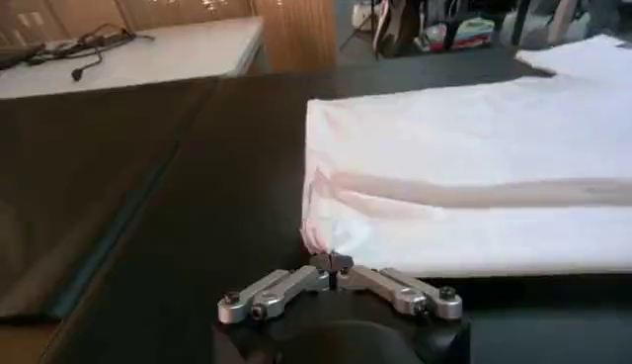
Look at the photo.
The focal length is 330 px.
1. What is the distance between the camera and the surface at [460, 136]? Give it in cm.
35.7
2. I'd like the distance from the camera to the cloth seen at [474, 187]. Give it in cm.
28.4
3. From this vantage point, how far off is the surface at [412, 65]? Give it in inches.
22.6
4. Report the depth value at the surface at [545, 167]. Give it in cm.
28.6
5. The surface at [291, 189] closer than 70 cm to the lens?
yes
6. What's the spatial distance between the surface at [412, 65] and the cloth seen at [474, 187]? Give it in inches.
14.2
